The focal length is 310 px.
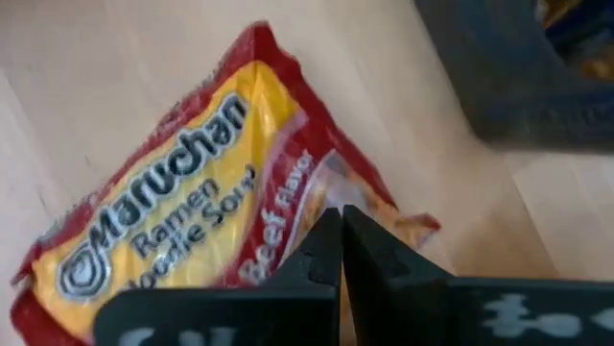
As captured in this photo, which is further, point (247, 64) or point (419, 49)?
point (419, 49)

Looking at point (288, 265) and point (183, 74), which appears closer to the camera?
point (288, 265)

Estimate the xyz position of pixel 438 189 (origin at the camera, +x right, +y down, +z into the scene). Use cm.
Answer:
(6.4, 0.8, 15.0)

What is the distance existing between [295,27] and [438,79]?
0.244ft

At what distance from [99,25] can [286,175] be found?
11.3 cm

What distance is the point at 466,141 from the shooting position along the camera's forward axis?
0.15 metres

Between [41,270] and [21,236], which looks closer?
[41,270]

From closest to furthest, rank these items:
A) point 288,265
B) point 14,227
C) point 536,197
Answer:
point 288,265 < point 14,227 < point 536,197

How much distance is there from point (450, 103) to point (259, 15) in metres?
0.10

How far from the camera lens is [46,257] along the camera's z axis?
108mm

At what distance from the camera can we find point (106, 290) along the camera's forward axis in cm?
10.4

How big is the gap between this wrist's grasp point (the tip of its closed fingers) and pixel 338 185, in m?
0.01

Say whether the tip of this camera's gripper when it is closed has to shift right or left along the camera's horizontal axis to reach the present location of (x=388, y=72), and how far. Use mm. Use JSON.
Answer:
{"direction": "right", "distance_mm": 28}

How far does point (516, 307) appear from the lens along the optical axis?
1.34 inches

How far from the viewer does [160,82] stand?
13.9 centimetres

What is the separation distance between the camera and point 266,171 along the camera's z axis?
0.351ft

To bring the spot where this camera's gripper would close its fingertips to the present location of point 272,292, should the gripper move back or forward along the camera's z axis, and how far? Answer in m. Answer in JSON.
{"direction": "back", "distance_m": 0.075}

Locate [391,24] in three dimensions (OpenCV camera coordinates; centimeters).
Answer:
(4.1, -7.3, 15.0)

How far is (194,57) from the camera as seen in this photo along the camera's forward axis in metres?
0.14

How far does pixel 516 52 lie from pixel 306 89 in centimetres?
8.3

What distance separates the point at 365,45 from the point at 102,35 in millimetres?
120

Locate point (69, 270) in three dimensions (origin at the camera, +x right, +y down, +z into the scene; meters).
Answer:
(-0.083, 0.034, 0.107)

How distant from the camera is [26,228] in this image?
5.14 inches

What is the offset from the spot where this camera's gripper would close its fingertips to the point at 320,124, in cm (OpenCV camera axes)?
(-0.6, -3.7, 0.8)

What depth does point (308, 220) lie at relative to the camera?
105 mm

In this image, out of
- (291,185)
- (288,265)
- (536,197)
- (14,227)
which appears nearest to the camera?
(288,265)

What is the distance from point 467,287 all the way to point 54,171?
0.16 m
